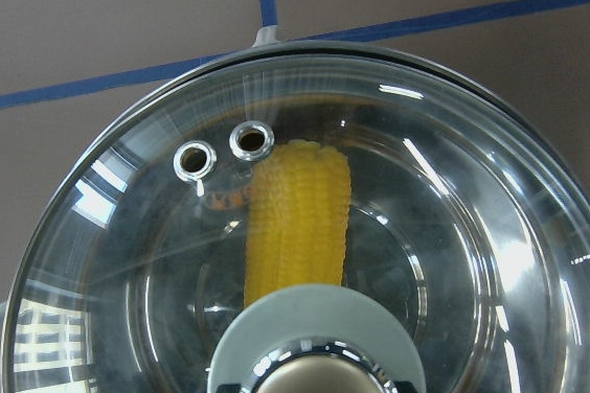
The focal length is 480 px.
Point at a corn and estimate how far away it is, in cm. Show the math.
Location: (296, 225)
Edge pixels: (248, 222), (348, 226)
Apparent span = √((348 − 248)² + (226 − 222)²) = 100 px
Real span ≈ 4.9 cm
Distance = focal length × real span / apparent span = 480 × 4.9 / 100 = 23.5 cm
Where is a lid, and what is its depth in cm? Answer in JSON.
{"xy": [464, 243], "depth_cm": 25.0}
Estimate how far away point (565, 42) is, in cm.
30.5
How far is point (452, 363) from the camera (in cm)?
26.6
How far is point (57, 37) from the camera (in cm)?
32.1
